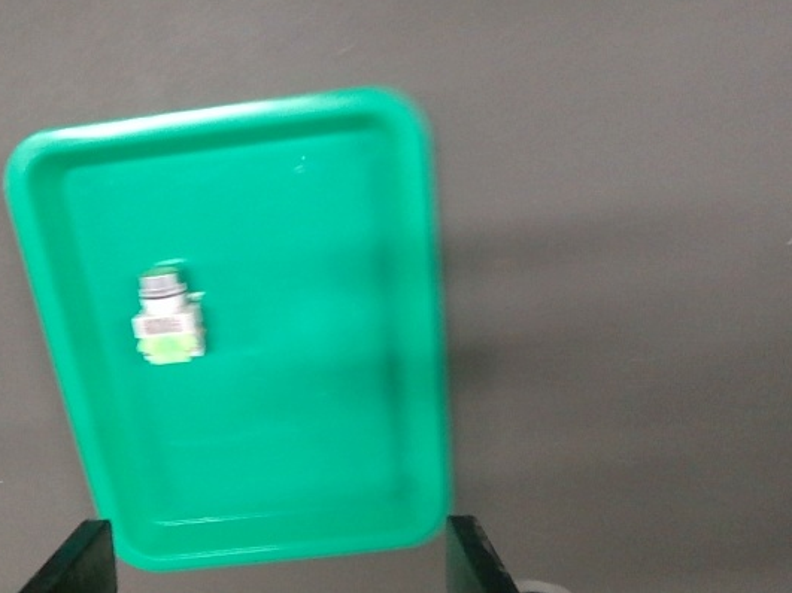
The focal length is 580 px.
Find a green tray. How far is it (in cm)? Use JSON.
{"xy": [293, 443], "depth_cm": 44.9}
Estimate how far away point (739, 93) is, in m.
0.367
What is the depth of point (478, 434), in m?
0.448
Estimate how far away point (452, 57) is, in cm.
36.1
